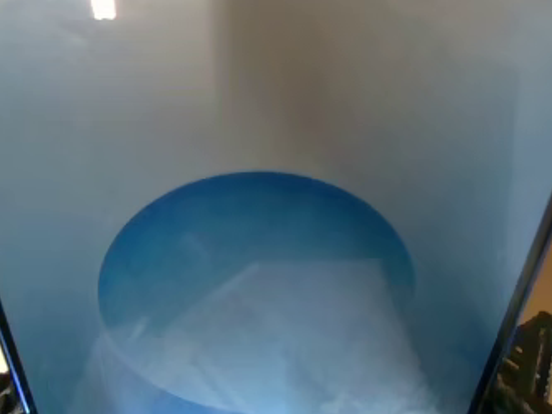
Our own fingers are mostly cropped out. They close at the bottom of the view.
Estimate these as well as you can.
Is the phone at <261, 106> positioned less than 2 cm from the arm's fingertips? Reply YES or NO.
NO
